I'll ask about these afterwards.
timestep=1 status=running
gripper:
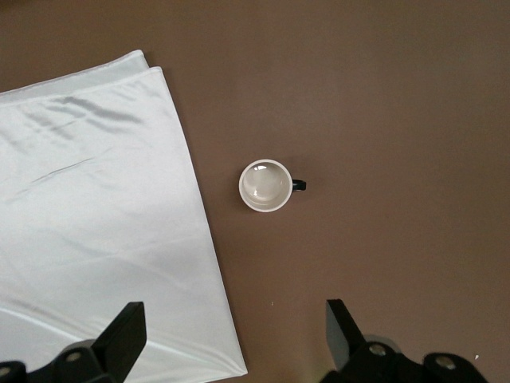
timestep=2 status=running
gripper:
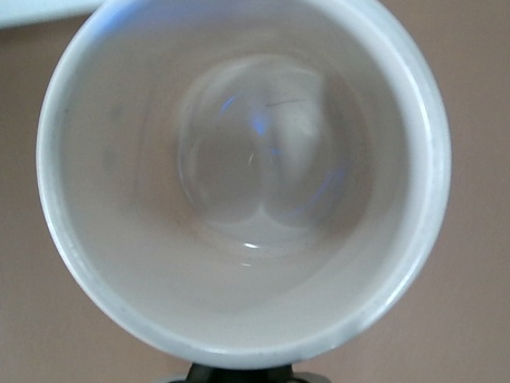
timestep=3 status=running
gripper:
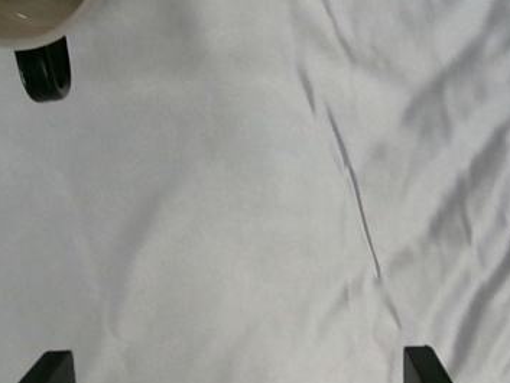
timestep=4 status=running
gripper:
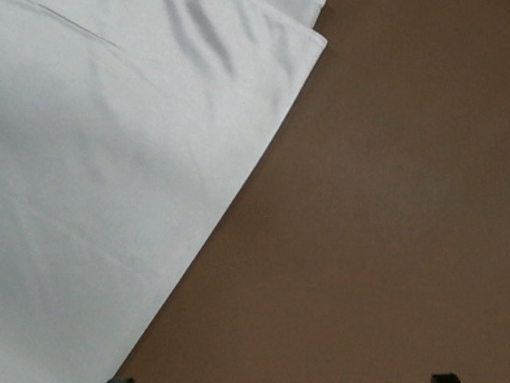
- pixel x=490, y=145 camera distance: 566 mm
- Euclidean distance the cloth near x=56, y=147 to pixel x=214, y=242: 202 mm
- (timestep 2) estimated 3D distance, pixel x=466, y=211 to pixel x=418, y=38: 87 mm
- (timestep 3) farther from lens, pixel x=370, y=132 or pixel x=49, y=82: pixel x=370, y=132
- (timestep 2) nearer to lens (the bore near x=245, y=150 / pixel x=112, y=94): pixel x=112, y=94
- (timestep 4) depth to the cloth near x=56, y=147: 584 mm
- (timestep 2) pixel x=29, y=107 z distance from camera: 216 mm
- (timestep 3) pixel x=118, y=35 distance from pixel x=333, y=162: 167 mm
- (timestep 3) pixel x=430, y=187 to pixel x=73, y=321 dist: 276 mm
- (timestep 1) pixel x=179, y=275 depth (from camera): 654 mm
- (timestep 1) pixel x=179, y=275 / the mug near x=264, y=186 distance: 261 mm
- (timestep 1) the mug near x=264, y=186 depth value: 630 mm
